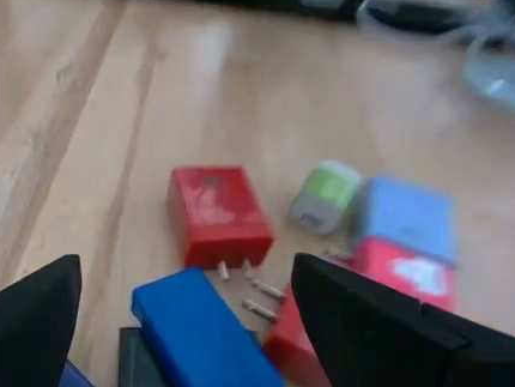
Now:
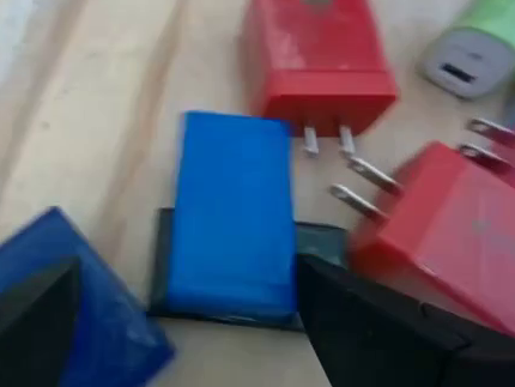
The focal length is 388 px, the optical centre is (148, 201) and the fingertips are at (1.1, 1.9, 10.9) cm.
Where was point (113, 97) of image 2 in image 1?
[78, 247]
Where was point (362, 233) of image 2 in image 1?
[268, 332]
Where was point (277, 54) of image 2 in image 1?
[193, 215]
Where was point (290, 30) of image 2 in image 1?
[200, 199]
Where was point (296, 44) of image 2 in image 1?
[205, 208]
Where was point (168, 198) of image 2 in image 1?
[127, 319]
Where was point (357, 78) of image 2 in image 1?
[249, 228]
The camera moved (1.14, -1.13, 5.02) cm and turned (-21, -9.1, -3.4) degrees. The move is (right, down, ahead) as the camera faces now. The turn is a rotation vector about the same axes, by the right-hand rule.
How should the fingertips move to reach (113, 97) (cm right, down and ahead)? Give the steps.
In image 1: (78, 247)
Lens distortion: small
Corrected for the turn = (78, 247) rotated by (21, 9.1, 3.4) degrees = (142, 100)
Disparity in x = 142 - 113 = 29 px
Pixels from centre = 142 - 148 = -6 px
Depth = (focal length * move right - pixels from centre * move ahead) / disparity = (388 * 1.14 - (-6) * 5.02) / 29 = (442.32 - (-30.12)) / 29 = 472.44 / 29 = 16.3 cm
Right of the camera = (x - centre x) * depth / focal length = (113 - 148) * 16.3 / 388 = -1.5 cm
Down from the camera = (y - centre y) * depth / focal length = (97 - 201) * 16.3 / 388 = -4.4 cm
Offset = (right, down, depth) - fingertips = (-1.5, -4.4, 16.3) - (1.1, 1.9, 10.9) = (-2.6, -6.3, 5.4) cm
Between the fingers? no
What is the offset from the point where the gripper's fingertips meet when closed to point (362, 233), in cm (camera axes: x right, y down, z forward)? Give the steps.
In image 1: (268, 332)
Lens distortion: small
Corrected for the turn = (268, 332) rotated by (21, 9.1, 3.4) degrees = (327, 197)
Disparity in y = 197 - 233 = -36 px
Pixels from centre = 197 - 201 = -4 px
Depth = (focal length * move down - pixels from centre * move ahead) / disparity = (388 * (-1.13) - (-4) * 5.02) / (-36) = (-438.44 - (-20.08)) / (-36) = -418.36 / (-36) = 11.6 cm
Right of the camera = (x - centre x) * depth / focal length = (362 - 148) * 11.6 / 388 = 6.4 cm
Down from the camera = (y - centre y) * depth / focal length = (233 - 201) * 11.6 / 388 = 1.0 cm
Offset = (right, down, depth) - fingertips = (6.4, 1.0, 11.6) - (1.1, 1.9, 10.9) = (5.3, -0.9, 0.7) cm
Between the fingers? no
